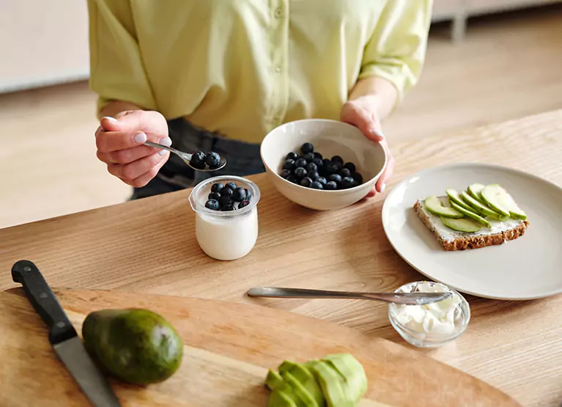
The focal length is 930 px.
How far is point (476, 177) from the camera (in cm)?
107.2
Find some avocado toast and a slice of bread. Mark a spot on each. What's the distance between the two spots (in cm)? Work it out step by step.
Avocado toast: pixel (472, 218), depth ~ 98.3 cm
Slice of bread: pixel (470, 239), depth ~ 96.9 cm
Gap across the image ~ 2.3 cm
Depth gap = 98.3 - 96.9 = 1.4 cm
Straight-line distance = sqrt(gap across the image**2 + depth gap**2) = sqrt(2.3**2 + 1.4**2) = 2.7 cm
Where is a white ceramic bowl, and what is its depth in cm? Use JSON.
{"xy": [328, 148], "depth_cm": 107.1}
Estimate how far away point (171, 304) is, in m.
0.90
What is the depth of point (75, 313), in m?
0.89
